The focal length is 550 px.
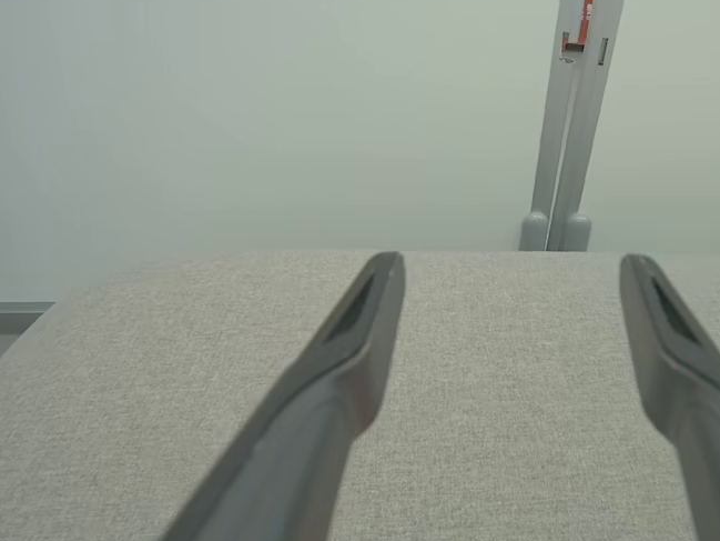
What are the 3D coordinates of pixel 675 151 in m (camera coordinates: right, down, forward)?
(0.452, -0.173, 0.705)

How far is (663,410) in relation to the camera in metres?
0.076

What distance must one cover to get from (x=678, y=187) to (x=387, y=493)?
67.8cm

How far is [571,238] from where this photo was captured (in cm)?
80.1

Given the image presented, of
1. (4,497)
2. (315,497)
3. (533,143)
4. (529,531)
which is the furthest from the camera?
(533,143)

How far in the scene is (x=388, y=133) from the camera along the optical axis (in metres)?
0.739

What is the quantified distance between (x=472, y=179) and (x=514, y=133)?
0.090 meters

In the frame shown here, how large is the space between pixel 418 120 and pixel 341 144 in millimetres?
111

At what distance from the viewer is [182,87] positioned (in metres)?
0.729

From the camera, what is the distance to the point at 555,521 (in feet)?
0.909

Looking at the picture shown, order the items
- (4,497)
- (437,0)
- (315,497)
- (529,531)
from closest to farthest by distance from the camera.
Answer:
1. (315,497)
2. (529,531)
3. (4,497)
4. (437,0)

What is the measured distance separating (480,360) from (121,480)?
0.717ft

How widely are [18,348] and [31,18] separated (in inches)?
17.29

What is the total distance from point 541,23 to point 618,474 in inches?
21.71

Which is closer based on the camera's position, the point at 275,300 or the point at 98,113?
the point at 275,300

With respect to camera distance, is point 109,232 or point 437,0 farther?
point 109,232

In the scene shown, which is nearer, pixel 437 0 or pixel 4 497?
pixel 4 497

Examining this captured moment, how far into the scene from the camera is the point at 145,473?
13.24 inches

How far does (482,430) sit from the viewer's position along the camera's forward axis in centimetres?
32.7

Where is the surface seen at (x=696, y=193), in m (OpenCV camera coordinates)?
(0.509, -0.117, 0.739)

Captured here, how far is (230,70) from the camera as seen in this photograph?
711 millimetres

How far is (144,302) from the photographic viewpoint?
1.538 ft

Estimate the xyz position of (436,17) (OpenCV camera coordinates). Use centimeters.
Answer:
(9.0, -30.9, 64.4)
